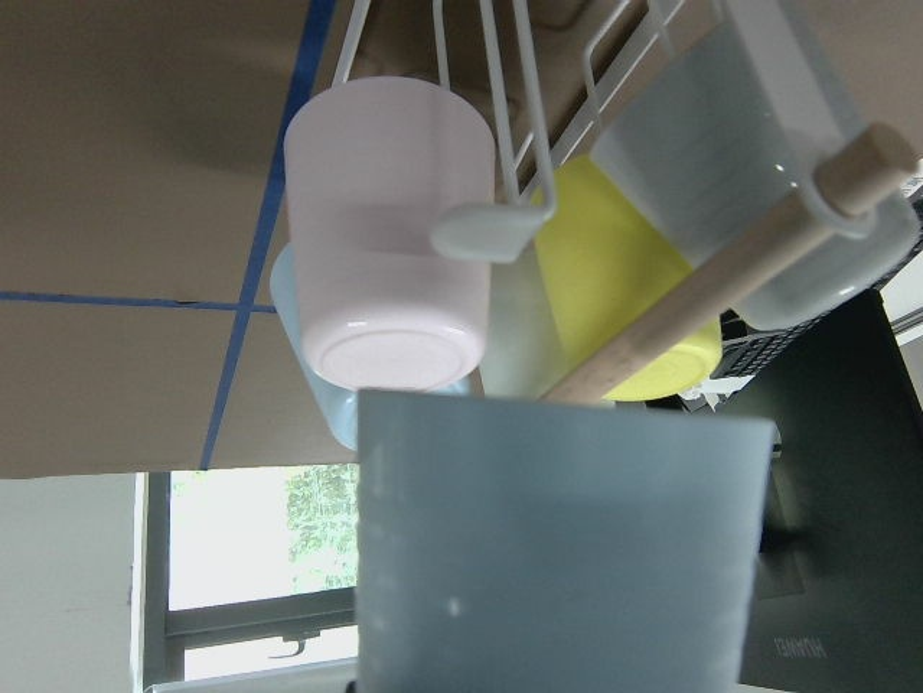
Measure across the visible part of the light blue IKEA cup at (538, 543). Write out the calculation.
Real span ≈ 5.4 cm
Edges: (360, 542), (758, 545)
Span in the image = √((758 − 360)² + (545 − 542)²) = 398 px
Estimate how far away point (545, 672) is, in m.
0.078
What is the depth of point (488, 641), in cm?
7.7
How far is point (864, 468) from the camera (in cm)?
55.2
